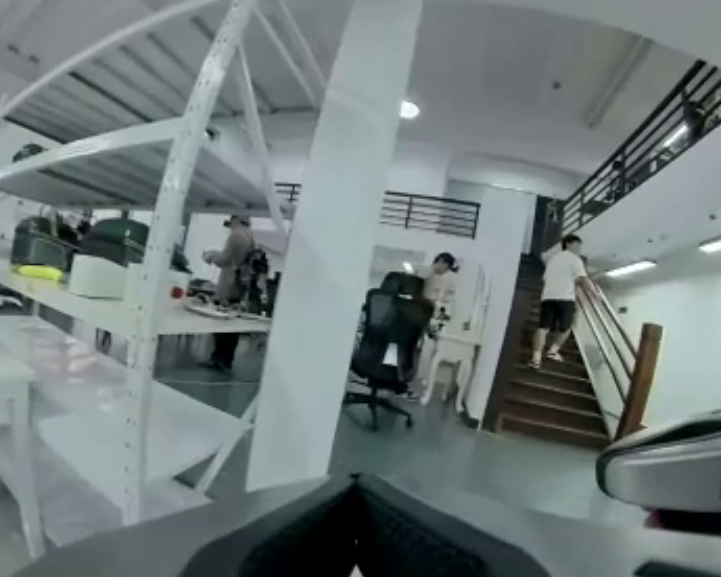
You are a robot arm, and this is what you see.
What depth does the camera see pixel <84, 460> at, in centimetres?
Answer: 57.7 cm.
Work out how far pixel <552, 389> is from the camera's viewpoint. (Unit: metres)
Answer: 2.897 m.
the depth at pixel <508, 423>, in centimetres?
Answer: 256.0 cm.
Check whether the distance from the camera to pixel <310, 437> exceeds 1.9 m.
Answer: No.
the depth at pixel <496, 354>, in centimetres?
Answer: 257.9 cm.
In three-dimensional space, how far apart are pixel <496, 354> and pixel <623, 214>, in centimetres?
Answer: 250.5 cm.
